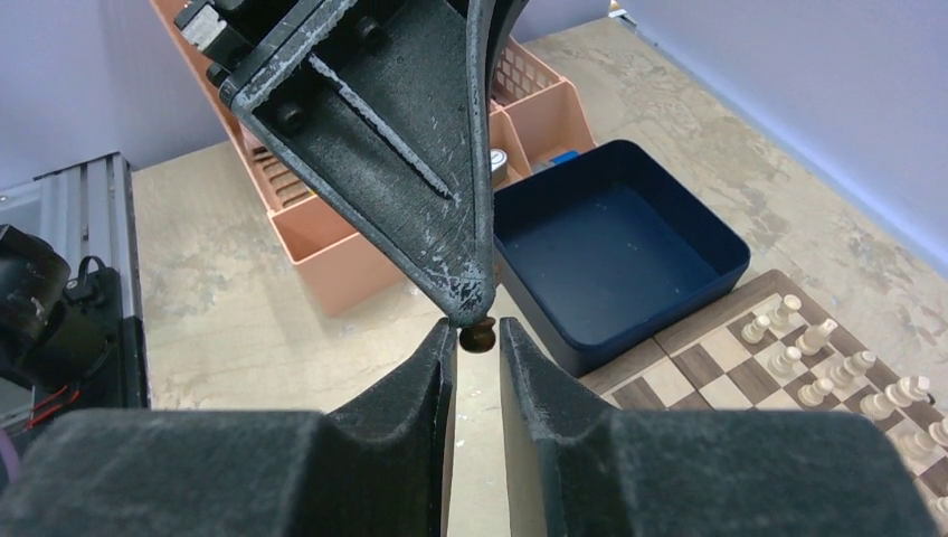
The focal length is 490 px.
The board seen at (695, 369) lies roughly 298 mm from the fingertips.
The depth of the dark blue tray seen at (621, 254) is 482 mm.
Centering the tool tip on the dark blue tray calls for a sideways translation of 138 mm to the right.
